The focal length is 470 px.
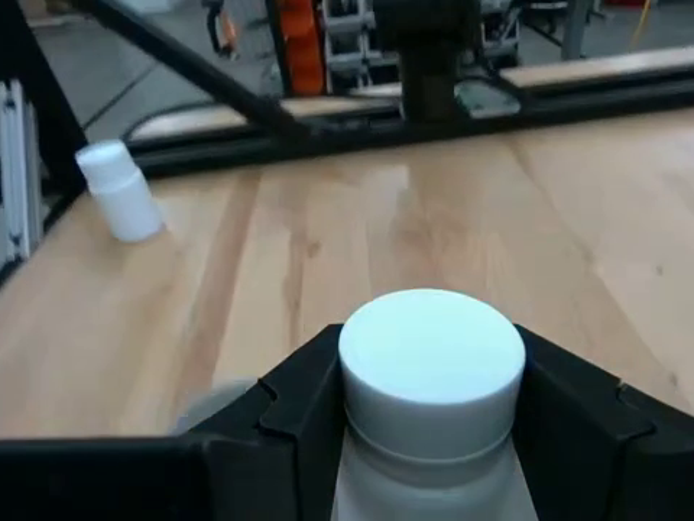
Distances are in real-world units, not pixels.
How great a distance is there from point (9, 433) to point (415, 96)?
395mm

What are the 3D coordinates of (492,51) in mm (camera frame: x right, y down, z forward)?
(599, -860, 1882)

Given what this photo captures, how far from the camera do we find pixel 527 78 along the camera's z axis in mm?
532

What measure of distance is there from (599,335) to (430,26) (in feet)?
0.966

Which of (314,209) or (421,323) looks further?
(314,209)

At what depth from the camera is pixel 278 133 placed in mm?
455

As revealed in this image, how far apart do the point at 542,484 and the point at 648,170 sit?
0.375 meters

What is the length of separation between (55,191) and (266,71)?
2.153 m

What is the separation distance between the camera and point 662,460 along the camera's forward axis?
0.163ft

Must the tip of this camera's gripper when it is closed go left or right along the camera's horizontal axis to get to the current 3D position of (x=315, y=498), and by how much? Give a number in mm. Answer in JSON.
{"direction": "left", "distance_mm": 22}

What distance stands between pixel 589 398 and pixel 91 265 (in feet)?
1.261

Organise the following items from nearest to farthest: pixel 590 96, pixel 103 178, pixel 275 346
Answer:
pixel 275 346 < pixel 103 178 < pixel 590 96

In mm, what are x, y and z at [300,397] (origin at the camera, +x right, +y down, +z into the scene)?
(-7, 20, 70)

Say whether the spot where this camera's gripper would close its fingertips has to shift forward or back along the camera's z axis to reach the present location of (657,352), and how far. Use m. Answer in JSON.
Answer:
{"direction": "forward", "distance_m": 0.122}

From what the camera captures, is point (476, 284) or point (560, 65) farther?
point (560, 65)

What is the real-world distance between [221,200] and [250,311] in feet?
0.516

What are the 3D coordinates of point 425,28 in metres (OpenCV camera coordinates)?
(0.069, -0.201, 0.401)

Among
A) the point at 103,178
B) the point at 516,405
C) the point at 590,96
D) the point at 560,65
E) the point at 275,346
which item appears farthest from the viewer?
the point at 560,65

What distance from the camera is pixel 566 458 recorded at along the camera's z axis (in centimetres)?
7.1

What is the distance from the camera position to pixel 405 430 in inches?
3.04

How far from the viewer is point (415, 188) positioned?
0.394m

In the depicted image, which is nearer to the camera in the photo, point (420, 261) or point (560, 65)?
point (420, 261)

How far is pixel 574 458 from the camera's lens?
0.224ft

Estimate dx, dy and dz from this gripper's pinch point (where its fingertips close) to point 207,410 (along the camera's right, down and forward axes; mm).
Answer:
(-60, 27, 39)

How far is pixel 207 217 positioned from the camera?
404 millimetres

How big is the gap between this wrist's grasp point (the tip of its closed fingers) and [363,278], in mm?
204

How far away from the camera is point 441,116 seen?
0.448 m
